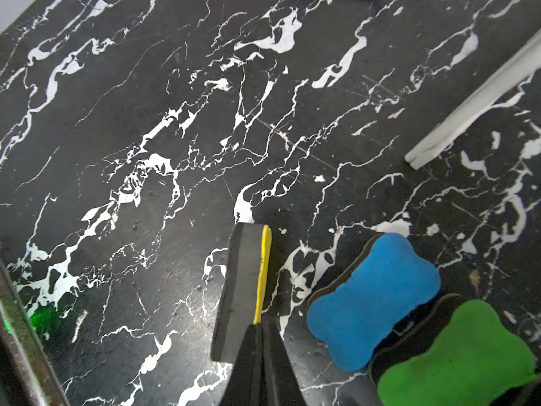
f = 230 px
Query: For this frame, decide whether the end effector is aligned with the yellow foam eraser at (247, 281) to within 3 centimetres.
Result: Yes.
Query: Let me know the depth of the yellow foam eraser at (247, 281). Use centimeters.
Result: 14.2
